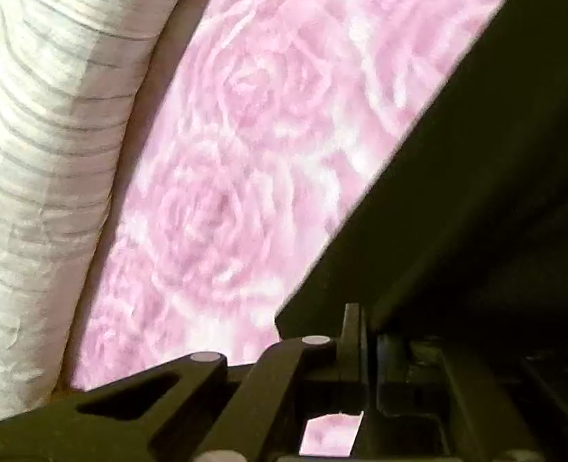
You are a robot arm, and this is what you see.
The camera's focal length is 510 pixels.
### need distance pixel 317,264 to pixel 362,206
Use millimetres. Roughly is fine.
42

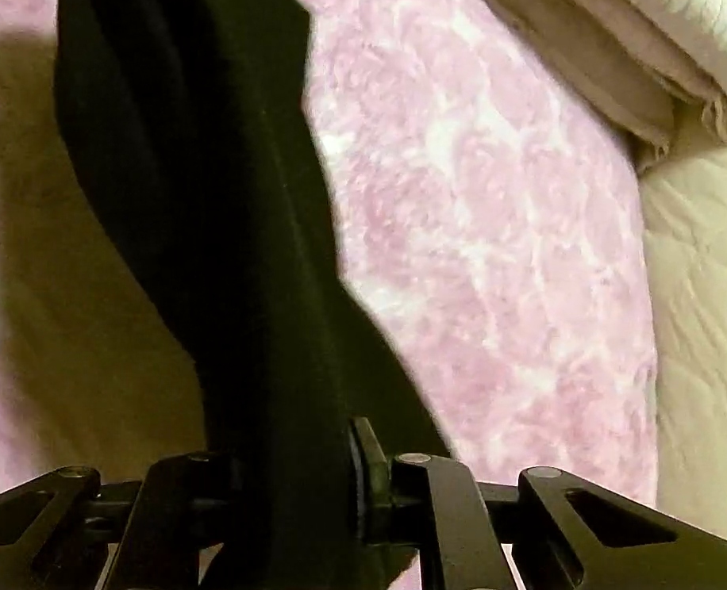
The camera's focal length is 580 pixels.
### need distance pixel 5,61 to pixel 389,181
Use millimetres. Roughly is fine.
266

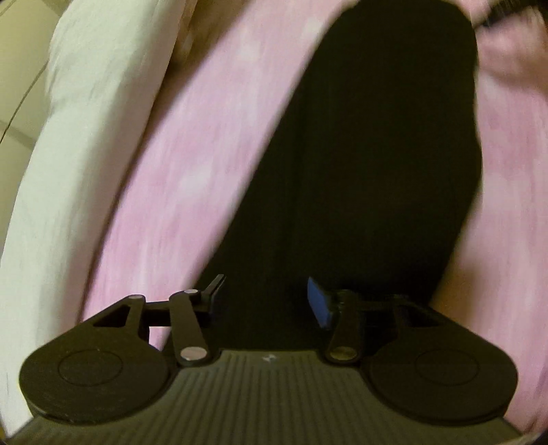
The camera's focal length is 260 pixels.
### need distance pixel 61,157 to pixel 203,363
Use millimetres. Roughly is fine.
520

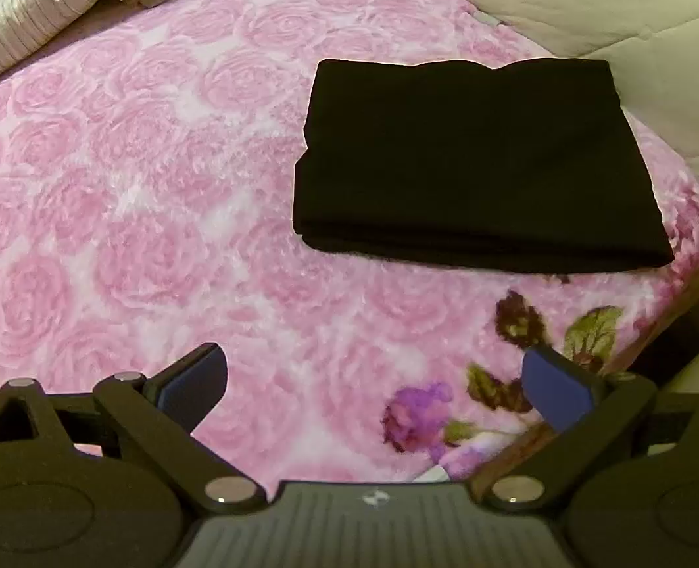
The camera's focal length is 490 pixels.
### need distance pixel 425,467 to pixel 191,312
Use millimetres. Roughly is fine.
237

